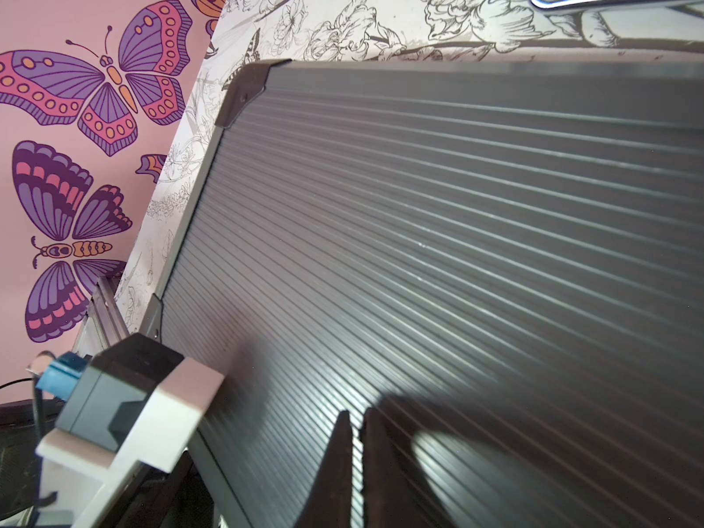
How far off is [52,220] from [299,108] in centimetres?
57.9

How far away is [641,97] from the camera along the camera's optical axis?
0.236 feet

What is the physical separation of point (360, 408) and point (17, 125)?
2.049 ft

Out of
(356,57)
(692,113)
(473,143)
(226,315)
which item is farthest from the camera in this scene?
(356,57)

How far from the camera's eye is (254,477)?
0.12 metres

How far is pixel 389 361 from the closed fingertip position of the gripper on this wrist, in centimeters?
2.2

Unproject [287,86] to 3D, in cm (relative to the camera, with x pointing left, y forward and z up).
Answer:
(3.4, 15.6, 8.8)

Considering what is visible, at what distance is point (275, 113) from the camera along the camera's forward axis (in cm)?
15.8

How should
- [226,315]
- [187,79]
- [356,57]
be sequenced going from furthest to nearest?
[187,79] > [356,57] > [226,315]

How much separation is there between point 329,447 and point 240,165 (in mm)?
147

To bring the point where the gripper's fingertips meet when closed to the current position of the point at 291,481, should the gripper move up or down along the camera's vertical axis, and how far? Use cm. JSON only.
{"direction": "down", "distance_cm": 2.6}

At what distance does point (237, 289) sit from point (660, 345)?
0.502 ft

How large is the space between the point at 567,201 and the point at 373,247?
0.06 metres

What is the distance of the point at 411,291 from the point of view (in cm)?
9.8

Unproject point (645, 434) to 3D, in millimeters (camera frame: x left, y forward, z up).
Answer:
(-63, 63, -34)

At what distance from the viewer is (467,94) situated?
9.7cm

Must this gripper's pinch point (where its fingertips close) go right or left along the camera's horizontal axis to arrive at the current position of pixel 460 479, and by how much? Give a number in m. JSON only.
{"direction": "right", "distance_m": 0.027}

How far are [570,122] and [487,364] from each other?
6.6cm

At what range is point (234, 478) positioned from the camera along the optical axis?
131mm

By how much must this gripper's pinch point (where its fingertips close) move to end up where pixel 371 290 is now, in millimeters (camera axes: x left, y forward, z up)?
(-5, 10, 40)

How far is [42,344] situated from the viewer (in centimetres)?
55.2

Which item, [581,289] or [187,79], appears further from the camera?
[187,79]

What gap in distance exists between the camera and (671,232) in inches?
2.53

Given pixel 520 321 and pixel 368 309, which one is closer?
pixel 520 321

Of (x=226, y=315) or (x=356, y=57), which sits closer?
(x=226, y=315)

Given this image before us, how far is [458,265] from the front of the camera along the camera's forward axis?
0.09 m

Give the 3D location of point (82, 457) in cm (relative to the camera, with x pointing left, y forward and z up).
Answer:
(9.7, 11.0, -6.5)
